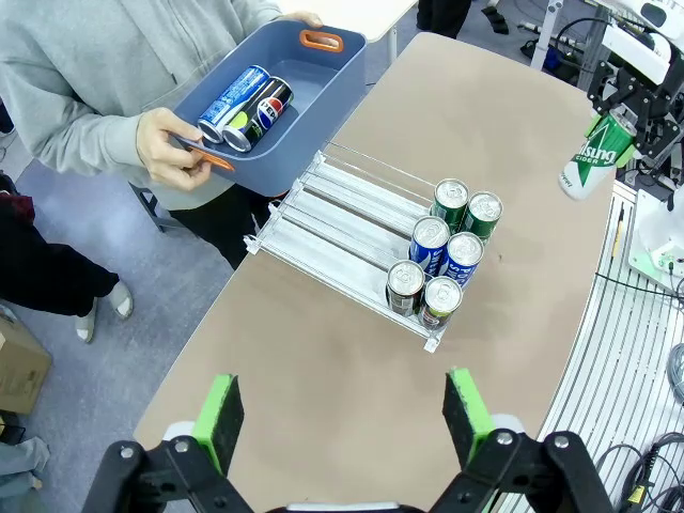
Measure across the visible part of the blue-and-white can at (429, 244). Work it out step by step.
Physical size ≈ 4.7 cm
Opposite edges: (412, 239), (444, 249)
Size in pixels = √((444 − 412)² + (249 − 239)²) = 34 px
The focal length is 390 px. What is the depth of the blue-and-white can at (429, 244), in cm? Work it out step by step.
Distance from the camera = focal length × physical size ÷ size in pixels = 390 × 4.7 ÷ 34 = 53.9 cm
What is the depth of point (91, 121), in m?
0.456
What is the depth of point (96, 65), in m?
0.423
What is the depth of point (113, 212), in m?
1.893
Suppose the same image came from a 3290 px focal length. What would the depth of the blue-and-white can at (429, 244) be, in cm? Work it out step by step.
Distance from the camera = focal length × physical size ÷ size in pixels = 3290 × 4.7 ÷ 34 = 454.8 cm
